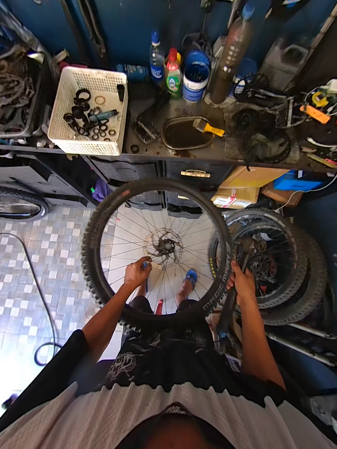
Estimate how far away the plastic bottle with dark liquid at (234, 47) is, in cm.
56.2
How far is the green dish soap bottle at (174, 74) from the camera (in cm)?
62.8
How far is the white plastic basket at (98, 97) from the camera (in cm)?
61.2
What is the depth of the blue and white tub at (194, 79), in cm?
63.6
